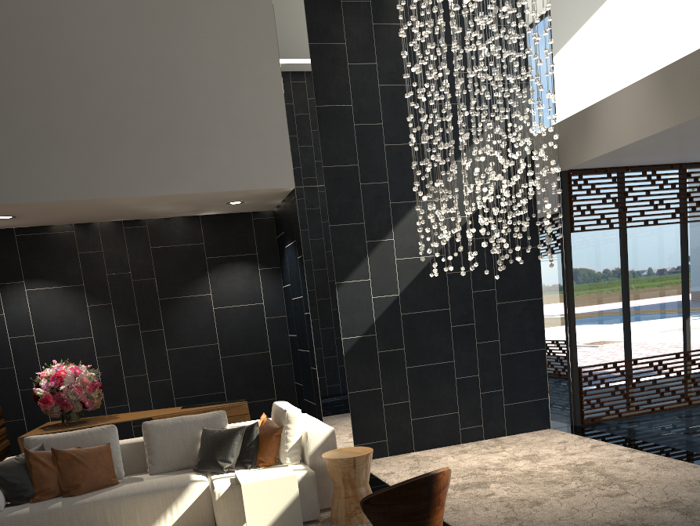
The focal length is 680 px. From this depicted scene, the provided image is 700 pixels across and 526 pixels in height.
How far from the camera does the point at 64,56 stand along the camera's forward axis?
21.2 ft

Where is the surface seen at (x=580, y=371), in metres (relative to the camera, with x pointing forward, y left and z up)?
(7.49, -2.59, -1.19)

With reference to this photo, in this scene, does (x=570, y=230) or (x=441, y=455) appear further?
(x=570, y=230)

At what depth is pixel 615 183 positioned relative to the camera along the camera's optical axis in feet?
25.7

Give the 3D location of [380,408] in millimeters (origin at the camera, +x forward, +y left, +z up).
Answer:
(6927, -315, -1497)

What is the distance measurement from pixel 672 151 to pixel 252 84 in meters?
4.24

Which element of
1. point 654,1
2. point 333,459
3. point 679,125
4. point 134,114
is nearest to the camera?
point 333,459

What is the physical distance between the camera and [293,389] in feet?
26.2

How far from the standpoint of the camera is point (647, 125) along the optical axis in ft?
21.0

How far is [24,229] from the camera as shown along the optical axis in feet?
24.3

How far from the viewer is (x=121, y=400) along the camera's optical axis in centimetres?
746

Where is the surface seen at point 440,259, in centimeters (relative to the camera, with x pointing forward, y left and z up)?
(726, -95, 2)

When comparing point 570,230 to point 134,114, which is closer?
point 134,114

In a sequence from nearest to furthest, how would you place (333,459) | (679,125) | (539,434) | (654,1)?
1. (333,459)
2. (679,125)
3. (539,434)
4. (654,1)

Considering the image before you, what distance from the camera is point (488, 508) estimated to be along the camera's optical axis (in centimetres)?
476

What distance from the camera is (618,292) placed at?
782 cm

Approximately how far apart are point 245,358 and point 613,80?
16.7 ft

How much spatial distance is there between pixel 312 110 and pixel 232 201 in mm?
1205

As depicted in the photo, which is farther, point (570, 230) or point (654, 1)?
point (654, 1)

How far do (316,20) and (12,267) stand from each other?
395cm

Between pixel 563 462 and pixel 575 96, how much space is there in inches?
159

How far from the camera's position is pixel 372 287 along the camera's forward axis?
277 inches

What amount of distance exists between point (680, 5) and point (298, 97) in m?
4.51
